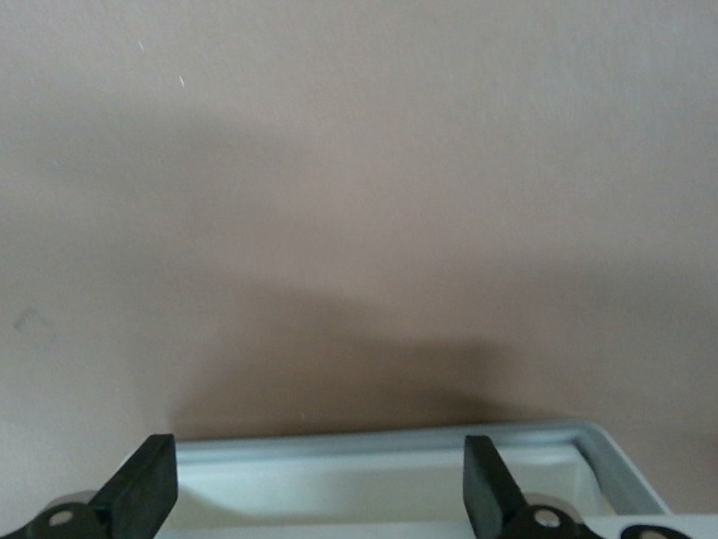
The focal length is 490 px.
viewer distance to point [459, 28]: 231 millimetres
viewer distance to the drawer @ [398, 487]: 283 millimetres
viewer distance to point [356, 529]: 175 millimetres
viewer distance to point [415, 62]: 237 millimetres
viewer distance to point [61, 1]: 236 millimetres
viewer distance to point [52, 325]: 290 millimetres
